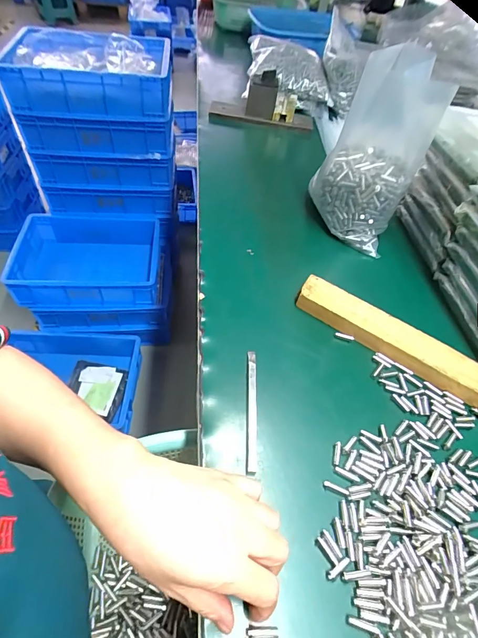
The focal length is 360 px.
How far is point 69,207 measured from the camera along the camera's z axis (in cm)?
113.9

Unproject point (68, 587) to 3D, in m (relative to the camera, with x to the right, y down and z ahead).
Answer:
(-0.087, 0.137, 0.183)

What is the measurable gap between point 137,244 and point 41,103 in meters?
0.46

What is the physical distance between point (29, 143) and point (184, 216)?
0.73 meters

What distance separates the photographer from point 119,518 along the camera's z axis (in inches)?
8.28

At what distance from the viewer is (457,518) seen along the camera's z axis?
300 mm

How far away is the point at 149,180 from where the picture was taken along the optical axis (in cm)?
108.8

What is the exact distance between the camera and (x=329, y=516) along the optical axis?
29.2 centimetres

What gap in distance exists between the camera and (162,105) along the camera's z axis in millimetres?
925

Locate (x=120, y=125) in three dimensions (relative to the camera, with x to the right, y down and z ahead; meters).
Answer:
(-0.317, -0.515, 0.956)

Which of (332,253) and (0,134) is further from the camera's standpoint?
(0,134)

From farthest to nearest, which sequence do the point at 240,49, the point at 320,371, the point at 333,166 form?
the point at 240,49, the point at 333,166, the point at 320,371

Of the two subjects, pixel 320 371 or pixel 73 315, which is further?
pixel 73 315

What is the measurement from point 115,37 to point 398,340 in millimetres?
1089

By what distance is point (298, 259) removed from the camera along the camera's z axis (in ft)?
1.65

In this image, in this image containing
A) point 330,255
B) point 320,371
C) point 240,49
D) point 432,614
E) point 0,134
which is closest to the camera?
point 432,614

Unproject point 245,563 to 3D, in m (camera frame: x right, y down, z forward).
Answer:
(0.004, 0.146, 0.215)

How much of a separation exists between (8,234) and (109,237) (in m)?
0.47

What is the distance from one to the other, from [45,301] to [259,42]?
850 millimetres

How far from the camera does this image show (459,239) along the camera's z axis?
1.406 feet

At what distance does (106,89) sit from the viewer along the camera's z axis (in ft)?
2.92

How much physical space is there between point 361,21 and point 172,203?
0.95 meters

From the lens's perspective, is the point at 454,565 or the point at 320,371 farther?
the point at 320,371
